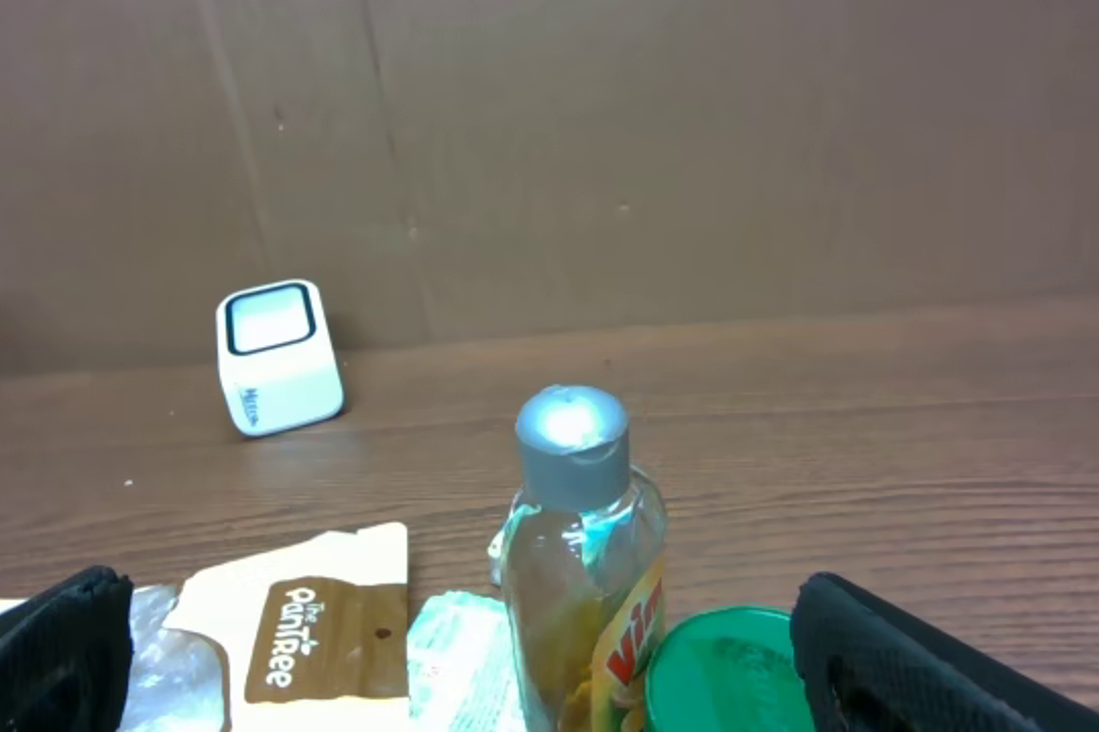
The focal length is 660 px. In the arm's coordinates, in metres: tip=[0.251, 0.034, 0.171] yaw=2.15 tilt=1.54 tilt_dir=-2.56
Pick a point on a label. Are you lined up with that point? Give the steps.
Label: at (631, 637)
Going straight down, the gripper lands: below the image
Gap right in the image ≈ 0.033 m
Gap up in the image ≈ 0.070 m
Image right, in the arm's axes = (cos(yaw), sin(yaw)) = (cos(2.15), sin(2.15)) = (-0.547, 0.837)
Image up, in the arm's axes = (-sin(yaw), cos(yaw)) = (-0.837, -0.547)
Move = gap right × image right + gap up × image up = 0.033 × (-0.547, 0.837) + 0.070 × (-0.837, -0.547) = (-0.077, -0.011) m
Target = tip + move = (0.251, 0.034) + (-0.077, -0.011) = (0.174, 0.023) m
Distance to move = √((-0.077)² + (-0.011)²) = 0.078 m
Lined up (within 0.02 m)? 0.078 ≥ 0.02, so no
